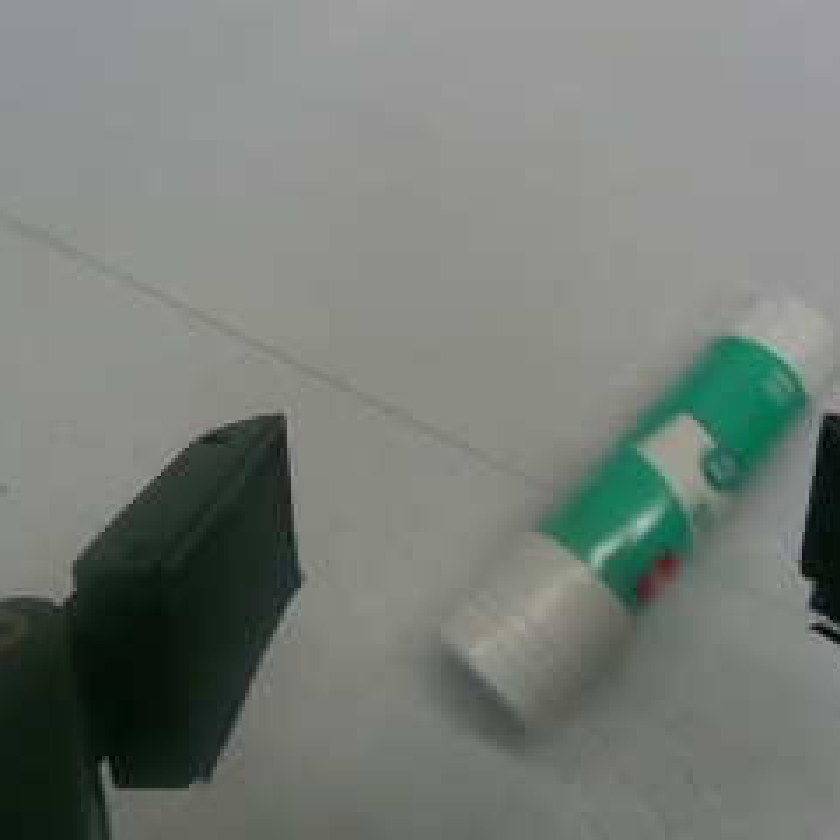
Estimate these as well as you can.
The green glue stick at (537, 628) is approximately 2.2 centimetres in width.
